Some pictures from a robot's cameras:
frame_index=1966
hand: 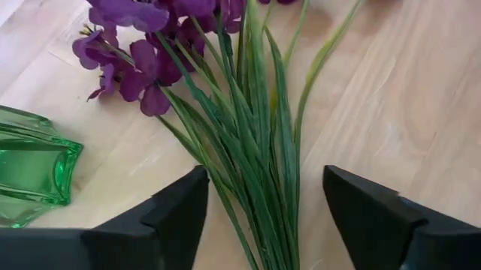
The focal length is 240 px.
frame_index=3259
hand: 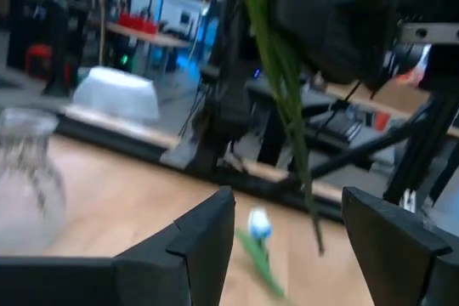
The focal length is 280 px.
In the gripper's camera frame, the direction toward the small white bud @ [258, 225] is down.
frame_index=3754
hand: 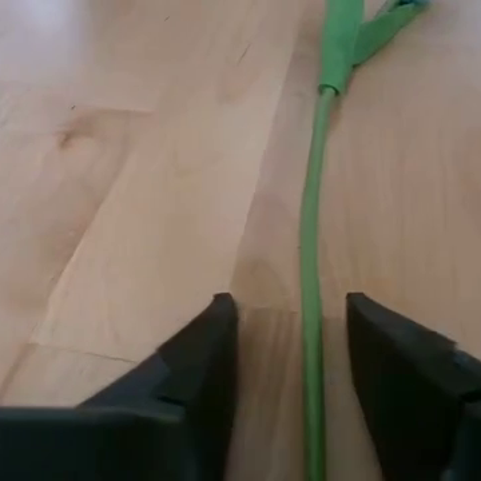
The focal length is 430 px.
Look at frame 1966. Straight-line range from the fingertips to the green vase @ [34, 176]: 5 in.
